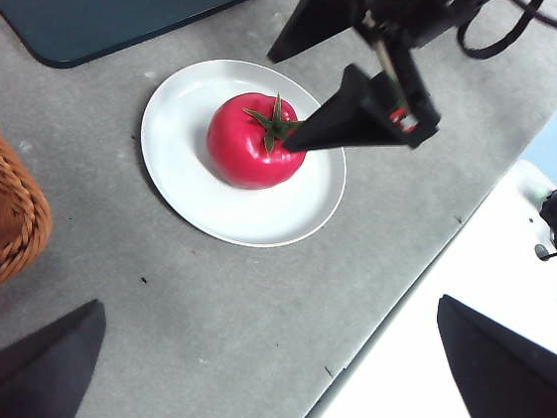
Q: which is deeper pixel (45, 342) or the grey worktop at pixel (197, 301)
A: grey worktop at pixel (197, 301)
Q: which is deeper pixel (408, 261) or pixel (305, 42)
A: pixel (408, 261)
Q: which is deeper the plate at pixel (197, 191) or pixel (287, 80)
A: pixel (287, 80)
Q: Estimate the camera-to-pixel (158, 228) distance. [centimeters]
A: 35.5
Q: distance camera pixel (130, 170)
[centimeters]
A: 36.6
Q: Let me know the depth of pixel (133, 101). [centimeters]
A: 39.2
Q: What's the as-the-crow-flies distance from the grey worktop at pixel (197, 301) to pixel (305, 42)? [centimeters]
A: 21.0
